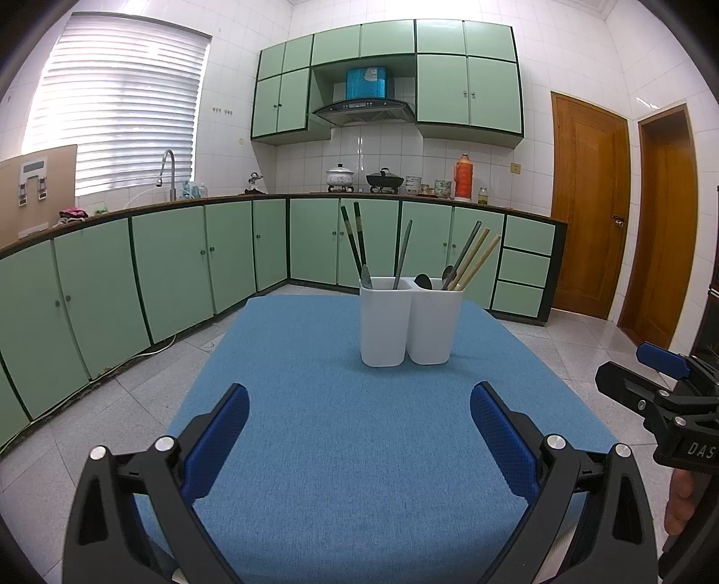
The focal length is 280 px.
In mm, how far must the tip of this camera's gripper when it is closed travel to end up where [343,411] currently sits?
210

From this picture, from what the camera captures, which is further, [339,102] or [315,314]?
[339,102]

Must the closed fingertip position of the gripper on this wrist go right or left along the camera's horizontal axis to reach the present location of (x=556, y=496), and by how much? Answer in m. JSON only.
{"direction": "right", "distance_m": 0.049}

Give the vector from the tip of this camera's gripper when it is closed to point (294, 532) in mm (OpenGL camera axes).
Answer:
(-54, -154, -37)

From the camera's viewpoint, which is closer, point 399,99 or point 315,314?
point 315,314

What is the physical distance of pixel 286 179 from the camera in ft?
8.614

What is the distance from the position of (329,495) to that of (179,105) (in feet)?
7.929

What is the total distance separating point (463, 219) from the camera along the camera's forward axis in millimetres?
1703

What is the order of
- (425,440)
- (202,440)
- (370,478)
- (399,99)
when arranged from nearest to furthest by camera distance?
1. (202,440)
2. (370,478)
3. (425,440)
4. (399,99)

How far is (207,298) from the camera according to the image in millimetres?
1516

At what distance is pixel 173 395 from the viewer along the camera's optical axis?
95.9 centimetres

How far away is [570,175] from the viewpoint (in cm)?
165.4

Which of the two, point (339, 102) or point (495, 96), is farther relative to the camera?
point (339, 102)

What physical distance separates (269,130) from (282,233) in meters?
1.030

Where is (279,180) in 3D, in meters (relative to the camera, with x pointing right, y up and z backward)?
(-0.853, 1.340, -2.659)

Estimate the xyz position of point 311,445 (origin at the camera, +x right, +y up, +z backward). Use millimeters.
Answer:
(-51, -149, -265)

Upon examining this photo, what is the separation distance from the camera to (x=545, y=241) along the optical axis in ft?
5.013

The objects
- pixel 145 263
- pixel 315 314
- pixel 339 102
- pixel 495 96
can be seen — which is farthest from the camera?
pixel 339 102

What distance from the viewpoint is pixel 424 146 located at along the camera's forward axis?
81.27 inches

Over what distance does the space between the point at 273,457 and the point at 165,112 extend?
7.451ft

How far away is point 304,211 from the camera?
210.5cm

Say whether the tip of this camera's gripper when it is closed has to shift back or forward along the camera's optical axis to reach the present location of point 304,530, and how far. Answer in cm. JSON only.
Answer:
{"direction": "forward", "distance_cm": 4.0}

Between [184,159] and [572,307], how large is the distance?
3.572 meters

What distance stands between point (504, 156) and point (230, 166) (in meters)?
2.380

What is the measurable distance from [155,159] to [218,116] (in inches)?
28.67

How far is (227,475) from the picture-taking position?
21.0cm

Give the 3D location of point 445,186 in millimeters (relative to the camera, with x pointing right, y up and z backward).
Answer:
(609, 841, -1754)
